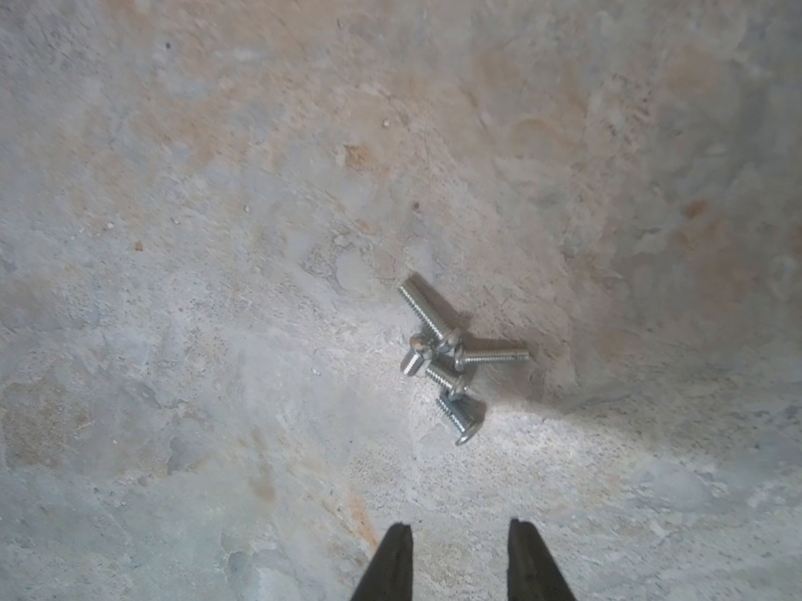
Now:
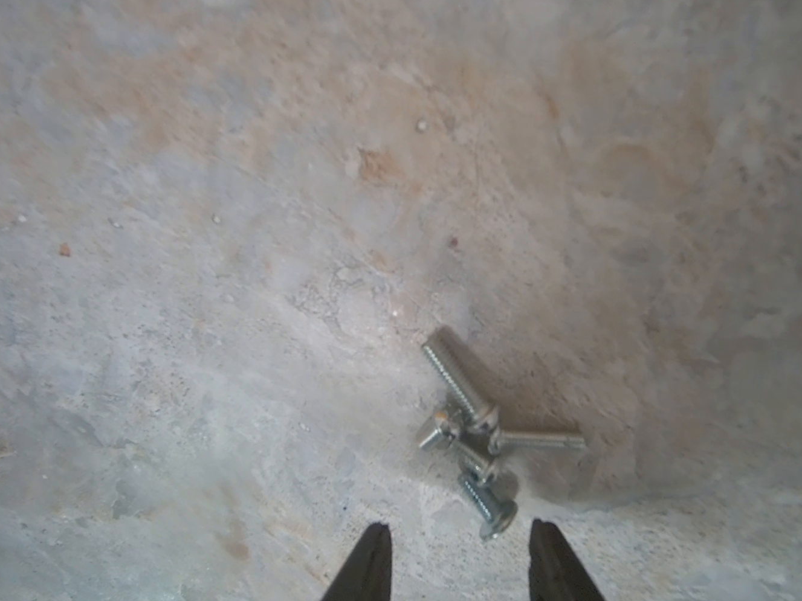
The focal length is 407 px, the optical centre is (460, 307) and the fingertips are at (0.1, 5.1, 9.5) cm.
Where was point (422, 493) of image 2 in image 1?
[410, 421]
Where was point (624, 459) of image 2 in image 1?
[565, 370]
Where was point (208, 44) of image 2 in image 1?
[240, 86]
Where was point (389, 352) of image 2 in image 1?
[376, 299]
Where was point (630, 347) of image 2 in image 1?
[554, 273]
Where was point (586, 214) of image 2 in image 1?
[507, 173]
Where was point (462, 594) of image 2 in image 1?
[451, 515]
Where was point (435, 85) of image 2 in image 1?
[393, 94]
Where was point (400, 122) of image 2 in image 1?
[371, 123]
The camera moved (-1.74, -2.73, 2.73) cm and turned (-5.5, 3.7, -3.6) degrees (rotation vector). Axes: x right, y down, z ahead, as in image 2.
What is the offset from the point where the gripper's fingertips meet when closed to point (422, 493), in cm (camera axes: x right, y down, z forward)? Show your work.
Same point in image 1: (410, 421)
Lens distortion: small
Corrected for the turn = (410, 421) rotated by (5.5, -3.7, 3.6) degrees = (379, 377)
Parallax in y = 377 - 493 = -116 px
Pixels from centre = 377 - 307 = 70 px
Depth = (focal length * move down - pixels from centre * move ahead) / parallax = (407 * (-2.73) - 70 * 2.73) / (-116) = (-1111.11 - 191.1) / (-116) = -1302.21 / (-116) = 11.2 cm
Right of the camera ≈ -1.1 cm
Down from the camera ≈ 4.8 cm
Offset = (right, down, depth) - fingertips = (-1.1, 4.8, 11.2) - (0.1, 5.1, 9.5) = (-1.2, -0.3, 1.7) cm
Between the fingers? no
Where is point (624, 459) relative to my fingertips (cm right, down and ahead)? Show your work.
Same point in image 1: (565, 370)
Lens distortion: small
Corrected for the turn = (565, 370) rotated by (5.5, -3.7, 3.6) degrees = (534, 335)
Parallax in y = 335 - 459 = -124 px
Pixels from centre = 335 - 307 = 28 px
Depth = (focal length * move down - pixels from centre * move ahead) / parallax = (407 * (-2.73) - 28 * 2.73) / (-124) = (-1111.11 - 76.44) / (-124) = -1187.55 / (-124) = 9.6 cm
Right of the camera ≈ 3.9 cm
Down from the camera ≈ 3.3 cm
Offset = (right, down, depth) - fingertips = (3.9, 3.3, 9.6) - (0.1, 5.1, 9.5) = (3.8, -1.8, 0.1) cm
Between the fingers? maybe
